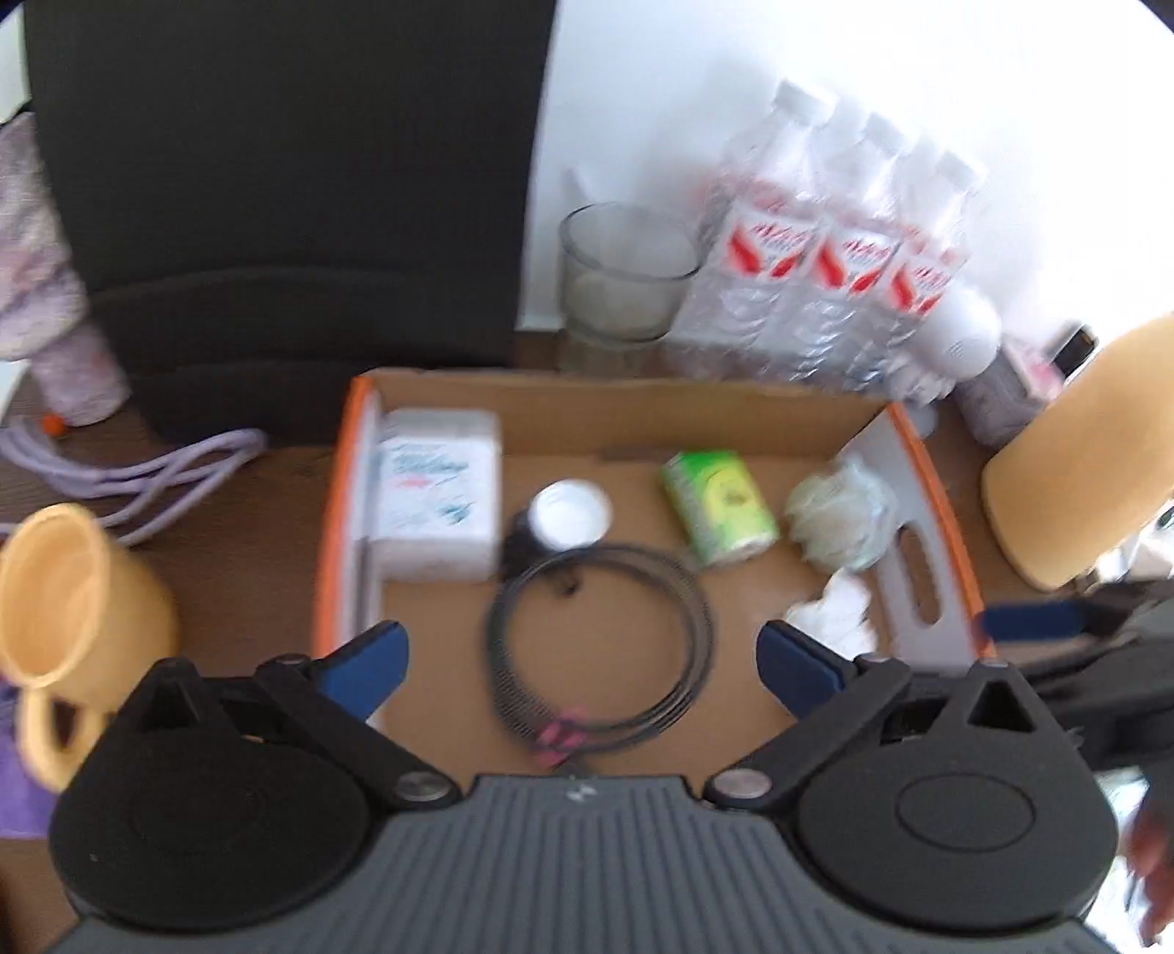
Q: Quick check: is the white floss box at (438, 494) too wide for fingers that open to 10 cm?
A: Nope.
Q: Consider the white cap at (808, 104). Is the white floss box at (438, 494) to its right or its left in the image?
A: Left.
Q: With respect to the yellow mug, is the white cap at (808, 104) on the right or the left as seen in the photo?
A: Right.
Q: Which way, up or down in the image, would the white floss box at (438, 494) have to slide to end up at the white cap at (808, 104)?
A: Up.
Q: To get to the yellow mug, what vertical direction in the photo does the white cap at (808, 104) need to move in?
A: Down.
